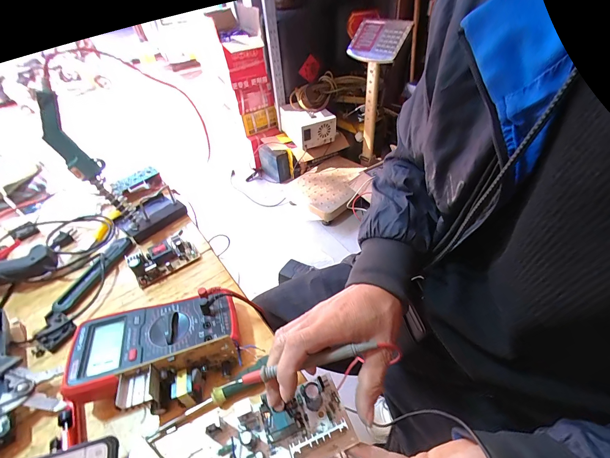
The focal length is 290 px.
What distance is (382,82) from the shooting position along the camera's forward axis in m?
1.564

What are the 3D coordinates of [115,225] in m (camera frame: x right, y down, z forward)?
(-0.365, -0.006, 0.549)

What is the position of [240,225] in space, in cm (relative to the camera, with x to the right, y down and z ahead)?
(-33.5, -1.6, 147.2)

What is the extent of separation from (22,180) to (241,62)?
3.048ft

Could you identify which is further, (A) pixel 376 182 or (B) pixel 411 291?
(A) pixel 376 182

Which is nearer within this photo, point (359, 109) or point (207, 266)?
point (207, 266)

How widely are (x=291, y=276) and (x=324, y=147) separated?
74.7 centimetres

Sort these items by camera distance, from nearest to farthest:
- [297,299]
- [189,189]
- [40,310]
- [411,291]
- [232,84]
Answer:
1. [411,291]
2. [40,310]
3. [297,299]
4. [232,84]
5. [189,189]

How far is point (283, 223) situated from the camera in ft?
4.615

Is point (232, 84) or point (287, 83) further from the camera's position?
point (287, 83)

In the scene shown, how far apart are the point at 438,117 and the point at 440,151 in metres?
0.031

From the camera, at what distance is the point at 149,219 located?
1.724ft

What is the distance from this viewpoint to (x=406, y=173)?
1.235ft

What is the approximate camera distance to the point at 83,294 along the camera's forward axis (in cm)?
42.7

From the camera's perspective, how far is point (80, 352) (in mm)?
317

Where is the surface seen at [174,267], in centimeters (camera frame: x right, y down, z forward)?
(-21.2, 6.3, 46.2)

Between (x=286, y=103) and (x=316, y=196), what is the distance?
0.572m

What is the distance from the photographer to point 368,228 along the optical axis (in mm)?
365

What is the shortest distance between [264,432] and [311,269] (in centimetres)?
76.0

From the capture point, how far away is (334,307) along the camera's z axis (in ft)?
0.930

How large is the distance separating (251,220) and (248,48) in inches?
29.85

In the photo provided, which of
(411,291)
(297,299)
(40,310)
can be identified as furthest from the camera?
(297,299)

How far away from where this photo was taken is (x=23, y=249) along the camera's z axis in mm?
494
